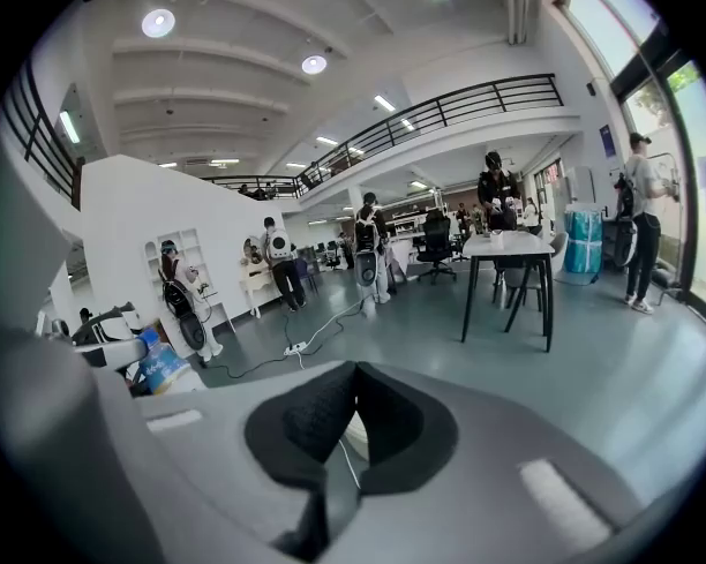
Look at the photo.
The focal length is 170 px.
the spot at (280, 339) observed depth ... 6.7 ft
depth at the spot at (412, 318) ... 6.0 ft
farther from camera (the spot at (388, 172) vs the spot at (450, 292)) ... The spot at (388, 172)
